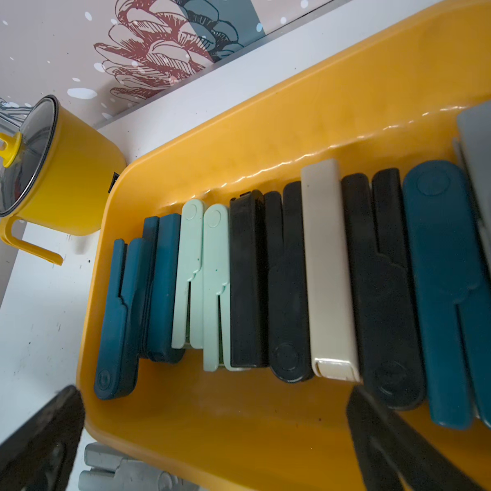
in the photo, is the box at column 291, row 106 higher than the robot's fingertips Yes.
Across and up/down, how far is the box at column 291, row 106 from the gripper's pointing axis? 57 millimeters right; 80 millimeters up.
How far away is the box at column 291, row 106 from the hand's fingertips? Around 197 millimeters.
